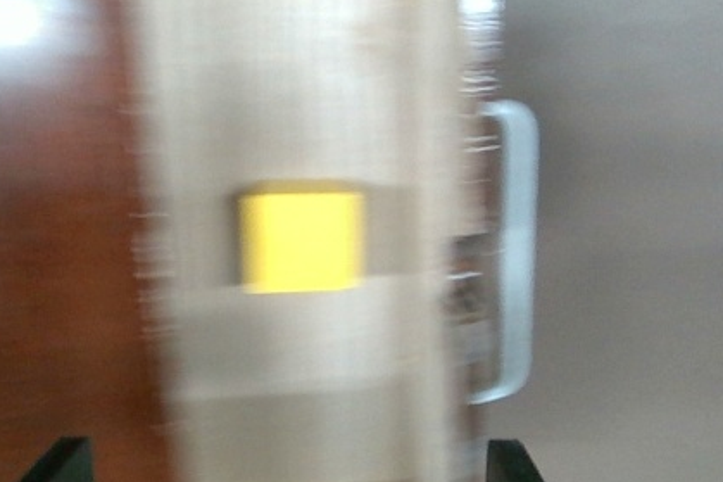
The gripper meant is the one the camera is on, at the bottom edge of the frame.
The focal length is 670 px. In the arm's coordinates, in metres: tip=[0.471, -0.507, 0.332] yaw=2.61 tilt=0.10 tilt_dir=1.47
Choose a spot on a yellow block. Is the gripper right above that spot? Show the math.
Yellow block: pixel (301, 227)
Spot straight below the gripper: (296, 278)
Error right in the picture ≈ 0.004 m
Error up in the picture ≈ 0.027 m
Picture right, in the arm's axes = (cos(yaw), sin(yaw)) = (cos(2.61), sin(2.61)) = (-0.862, 0.507)
Picture up, in the arm's axes = (-sin(yaw), cos(yaw)) = (-0.507, -0.862)
Move = error right * picture right + error up * picture up = 0.004 * (-0.862, 0.507) + 0.027 * (-0.507, -0.862) = (-0.017, -0.021) m
Goal = tip + move = (0.471, -0.507) + (-0.017, -0.021) = (0.454, -0.528) m
Length of the move = sqrt((-0.017)^2 + (-0.021)^2) = 0.027 m
Lined up (within 0.02 m)? 0.027 >= 0.02, so no
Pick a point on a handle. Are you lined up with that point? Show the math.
Handle: pixel (516, 239)
Spot straight below the gripper: (296, 278)
Error right in the picture ≈ 0.166 m
Error up in the picture ≈ -0.017 m (measured parallel to the ground, though from here the point appears above the landing spot)
Picture right, in the arm's axes = (cos(yaw), sin(yaw)) = (cos(2.61), sin(2.61)) = (-0.862, 0.507)
Picture up, in the arm's axes = (-sin(yaw), cos(yaw)) = (-0.507, -0.862)
Move = error right * picture right + error up * picture up = 0.166 * (-0.862, 0.507) + (-0.017) * (-0.507, -0.862) = (-0.134, 0.099) m
Goal = tip + move = (0.471, -0.507) + (-0.134, 0.099) = (0.337, -0.408) m
Length of the move = sqrt((-0.134)^2 + 0.099^2) = 0.167 m
Lined up (within 0.02 m)? 0.167 >= 0.02, so no
